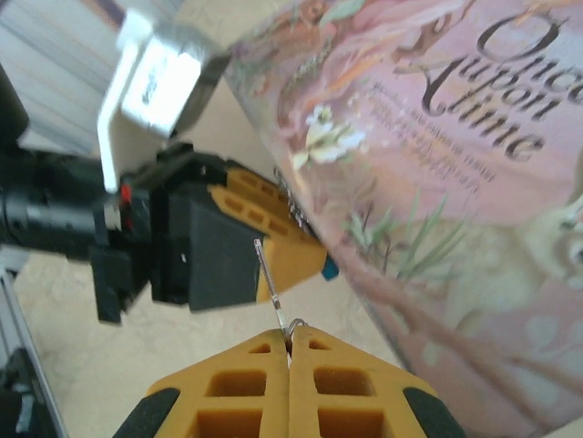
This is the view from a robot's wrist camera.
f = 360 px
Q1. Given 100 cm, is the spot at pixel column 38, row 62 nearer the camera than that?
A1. Yes

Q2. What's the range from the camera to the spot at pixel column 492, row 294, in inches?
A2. 4.0 in

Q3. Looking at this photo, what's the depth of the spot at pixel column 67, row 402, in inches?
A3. 15.0 in

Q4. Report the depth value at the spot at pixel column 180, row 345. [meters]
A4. 0.318 m

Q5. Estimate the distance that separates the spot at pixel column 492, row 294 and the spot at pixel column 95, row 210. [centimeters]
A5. 14.5 cm

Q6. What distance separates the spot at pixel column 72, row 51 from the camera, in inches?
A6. 23.3 in

